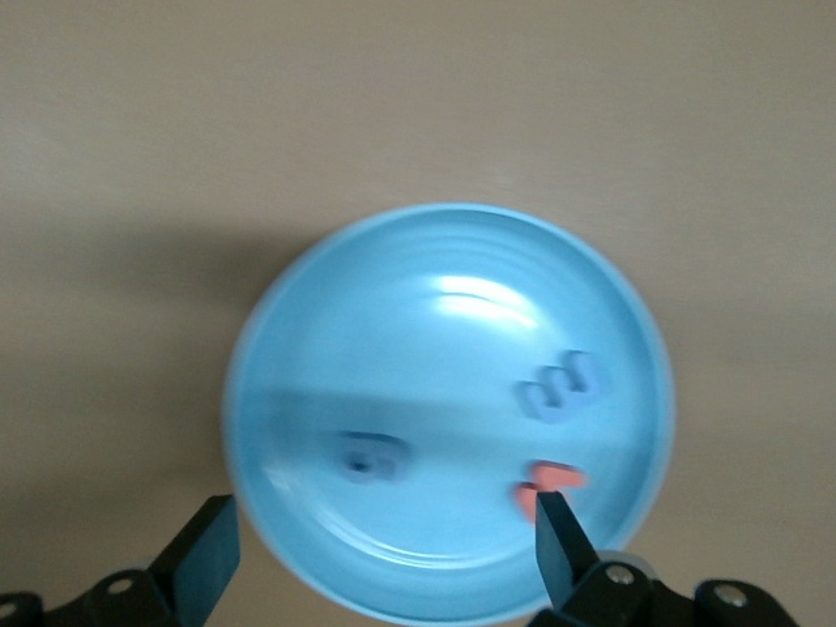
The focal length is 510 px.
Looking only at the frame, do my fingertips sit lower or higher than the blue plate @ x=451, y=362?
lower
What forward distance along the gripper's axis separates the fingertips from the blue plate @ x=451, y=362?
about 8.0 centimeters
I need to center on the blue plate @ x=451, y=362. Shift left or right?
right
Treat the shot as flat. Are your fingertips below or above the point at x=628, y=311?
below
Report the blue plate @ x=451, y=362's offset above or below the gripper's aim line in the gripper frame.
2.8 centimeters up
